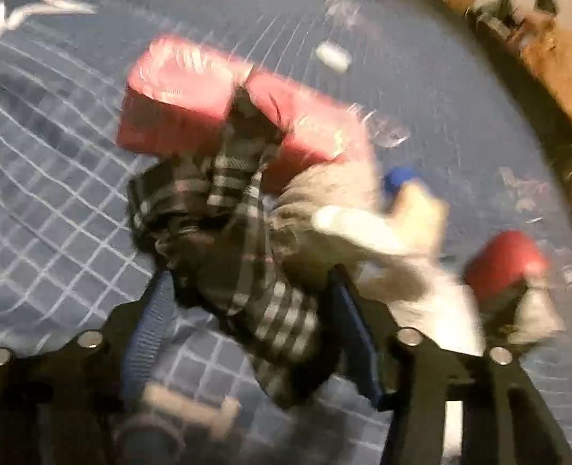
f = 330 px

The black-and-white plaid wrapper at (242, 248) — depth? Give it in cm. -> 11.0 centimeters
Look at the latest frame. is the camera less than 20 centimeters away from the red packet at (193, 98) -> yes
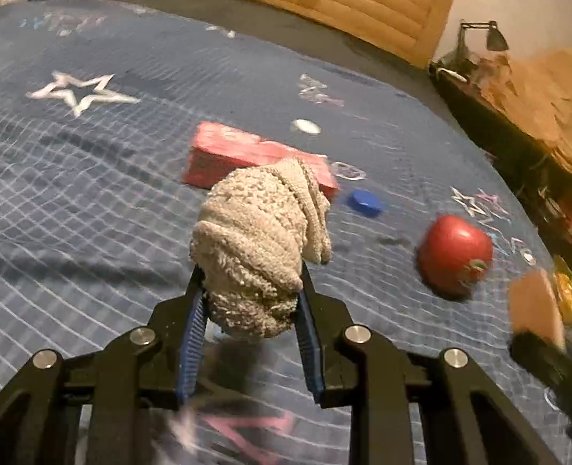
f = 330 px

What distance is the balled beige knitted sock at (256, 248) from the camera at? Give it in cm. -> 9.4 centimeters
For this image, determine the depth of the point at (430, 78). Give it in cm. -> 145.0 centimeters
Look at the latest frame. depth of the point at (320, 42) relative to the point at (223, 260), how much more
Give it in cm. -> 101.0 centimeters
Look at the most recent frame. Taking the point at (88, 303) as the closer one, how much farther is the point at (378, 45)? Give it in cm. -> 138.8 centimeters
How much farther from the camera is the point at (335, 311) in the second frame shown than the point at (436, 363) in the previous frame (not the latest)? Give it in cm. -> 2.1 centimeters
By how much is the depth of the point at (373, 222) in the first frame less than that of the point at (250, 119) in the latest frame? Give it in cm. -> 30.2 centimeters
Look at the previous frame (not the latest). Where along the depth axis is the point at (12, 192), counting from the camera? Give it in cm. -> 11.1 centimeters
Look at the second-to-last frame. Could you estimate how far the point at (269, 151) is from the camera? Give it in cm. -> 11.8 centimeters
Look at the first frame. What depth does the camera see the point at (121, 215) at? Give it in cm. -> 13.2 centimeters
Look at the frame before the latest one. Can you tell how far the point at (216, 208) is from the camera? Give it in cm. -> 11.2 centimeters
